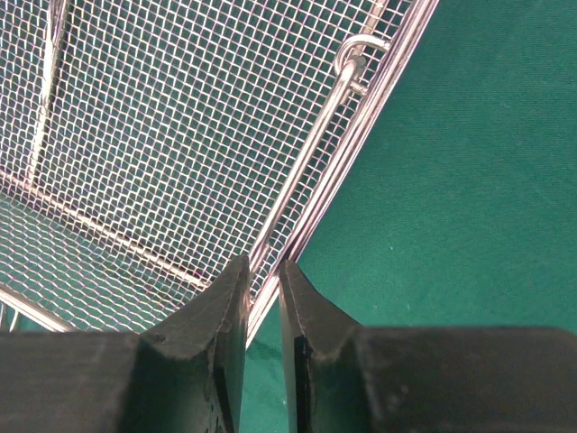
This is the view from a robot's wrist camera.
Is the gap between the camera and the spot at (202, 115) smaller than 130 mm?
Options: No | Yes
No
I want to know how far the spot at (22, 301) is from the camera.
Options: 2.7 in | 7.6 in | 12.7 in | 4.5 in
7.6 in
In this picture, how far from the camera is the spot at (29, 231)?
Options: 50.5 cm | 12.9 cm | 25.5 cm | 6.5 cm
25.5 cm
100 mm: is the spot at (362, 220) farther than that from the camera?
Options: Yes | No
Yes
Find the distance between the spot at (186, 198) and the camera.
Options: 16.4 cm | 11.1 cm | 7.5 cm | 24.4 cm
24.4 cm
